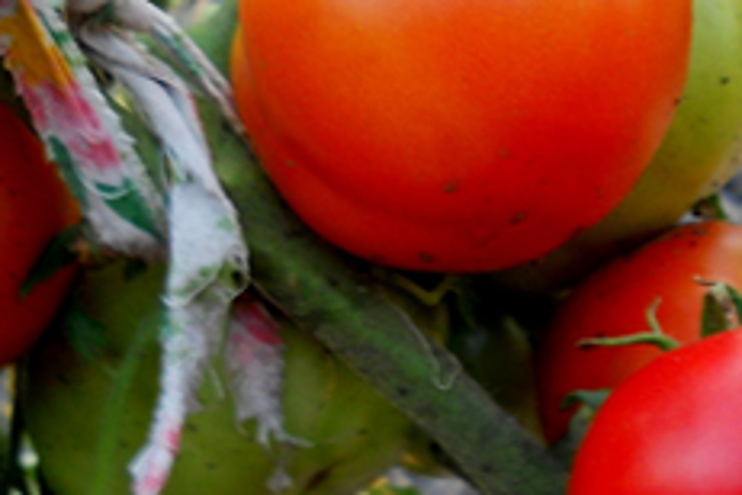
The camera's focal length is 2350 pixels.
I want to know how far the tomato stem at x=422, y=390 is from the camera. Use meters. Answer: Somewhere near 0.400 meters.
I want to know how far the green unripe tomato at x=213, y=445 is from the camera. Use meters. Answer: Somewhere near 0.404 meters.
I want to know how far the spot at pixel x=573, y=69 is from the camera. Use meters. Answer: Somewhere near 0.364 meters.
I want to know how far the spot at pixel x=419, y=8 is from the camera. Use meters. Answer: Somewhere near 0.359 meters.
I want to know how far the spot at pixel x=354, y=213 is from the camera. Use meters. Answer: Somewhere near 0.382 meters.
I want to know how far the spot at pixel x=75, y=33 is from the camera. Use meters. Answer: Somewhere near 0.368 meters.
